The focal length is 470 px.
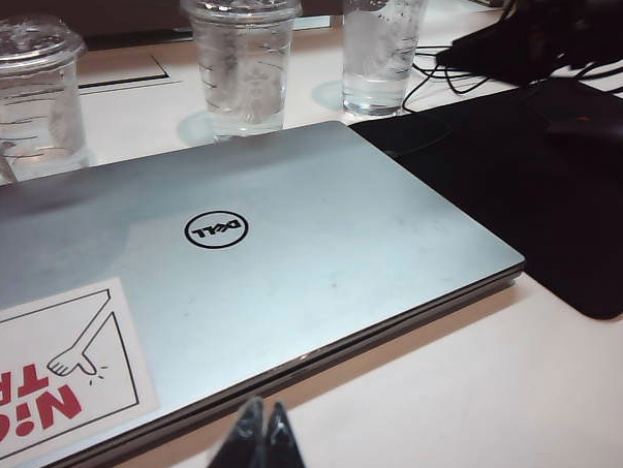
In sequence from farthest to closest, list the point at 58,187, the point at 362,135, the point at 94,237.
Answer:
1. the point at 362,135
2. the point at 58,187
3. the point at 94,237

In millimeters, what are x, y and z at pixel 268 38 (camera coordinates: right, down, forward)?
(-34, -153, 367)

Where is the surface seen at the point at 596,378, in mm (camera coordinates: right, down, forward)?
(150, 76, 247)

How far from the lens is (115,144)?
1.424ft

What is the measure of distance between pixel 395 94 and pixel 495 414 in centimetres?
35.6

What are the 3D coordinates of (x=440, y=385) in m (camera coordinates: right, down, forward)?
(0.066, 0.078, 0.241)

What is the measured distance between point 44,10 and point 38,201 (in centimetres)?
38.1

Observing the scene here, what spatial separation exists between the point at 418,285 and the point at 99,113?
384 millimetres

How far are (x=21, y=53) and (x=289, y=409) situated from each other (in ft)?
0.902

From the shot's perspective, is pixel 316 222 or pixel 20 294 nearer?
pixel 20 294

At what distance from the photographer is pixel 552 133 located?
46.3cm

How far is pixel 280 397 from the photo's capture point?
0.233m

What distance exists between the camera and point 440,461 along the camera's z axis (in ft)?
0.689

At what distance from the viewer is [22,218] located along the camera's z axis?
0.310 m

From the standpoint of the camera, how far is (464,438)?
0.219 meters

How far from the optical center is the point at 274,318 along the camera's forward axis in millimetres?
249

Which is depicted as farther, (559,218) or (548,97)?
(548,97)

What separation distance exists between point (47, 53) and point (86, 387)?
21.8cm

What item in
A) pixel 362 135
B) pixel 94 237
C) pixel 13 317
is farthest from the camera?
pixel 362 135

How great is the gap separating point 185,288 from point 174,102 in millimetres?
316

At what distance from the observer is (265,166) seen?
375mm

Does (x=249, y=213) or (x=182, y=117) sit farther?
(x=182, y=117)

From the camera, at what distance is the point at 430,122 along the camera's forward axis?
1.604ft
